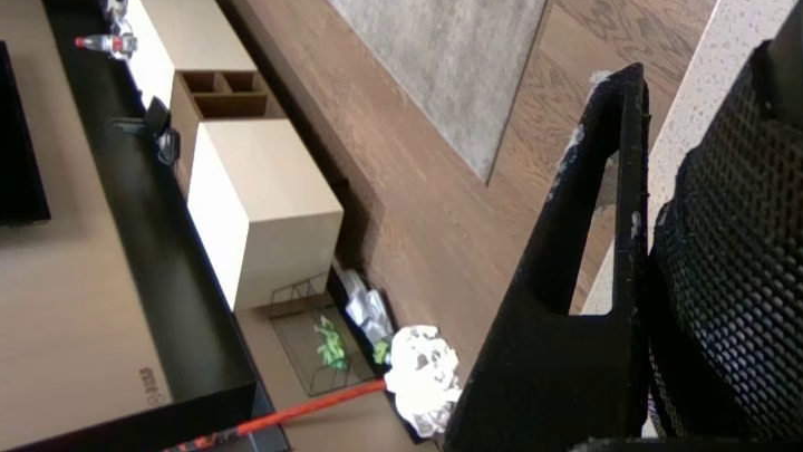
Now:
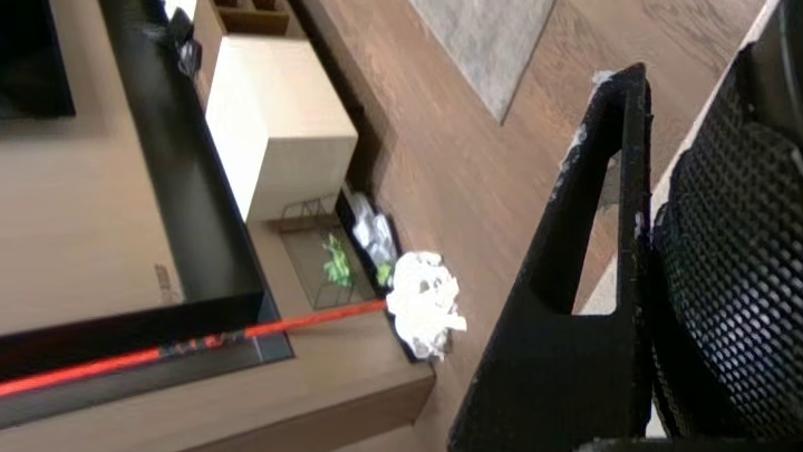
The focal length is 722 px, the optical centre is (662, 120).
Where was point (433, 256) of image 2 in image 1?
[429, 328]
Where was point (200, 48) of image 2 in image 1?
[178, 136]
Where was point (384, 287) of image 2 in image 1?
[381, 365]
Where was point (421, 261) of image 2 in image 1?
[417, 335]
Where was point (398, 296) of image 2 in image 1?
[397, 373]
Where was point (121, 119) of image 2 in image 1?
[100, 218]
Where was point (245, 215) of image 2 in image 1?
[233, 305]
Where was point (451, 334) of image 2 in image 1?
[454, 408]
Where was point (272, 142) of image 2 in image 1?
[255, 225]
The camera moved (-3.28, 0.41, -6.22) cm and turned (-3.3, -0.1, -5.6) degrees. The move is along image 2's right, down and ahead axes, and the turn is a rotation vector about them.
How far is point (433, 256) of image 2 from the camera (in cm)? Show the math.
In image 1: (429, 328)
Lens distortion: small
With the camera's turn undone = (429, 328) rotated by (3.3, 0.1, 5.6) degrees = (417, 260)
Shift in x = 417 - 433 = -16 px
Pixels from centre = 417 - 662 = -245 px
Depth = (focal length * move right - pixels from centre * move ahead) / shift = (722 * (-3.28) - (-245) * (-6.22)) / (-16) = (-2368.16 - 1523.9) / (-16) = -3892.06 / (-16) = 243.3 cm
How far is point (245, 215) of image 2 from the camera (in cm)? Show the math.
In image 1: (233, 305)
Lens distortion: small
With the camera's turn undone = (233, 305) rotated by (3.3, 0.1, 5.6) degrees = (226, 219)
Shift in x = 226 - 245 = -19 px
Pixels from centre = 226 - 662 = -436 px
Depth = (focal length * move right - pixels from centre * move ahead) / shift = (722 * (-3.28) - (-436) * (-6.22)) / (-19) = (-2368.16 - 2711.92) / (-19) = -5080.08 / (-19) = 267.4 cm
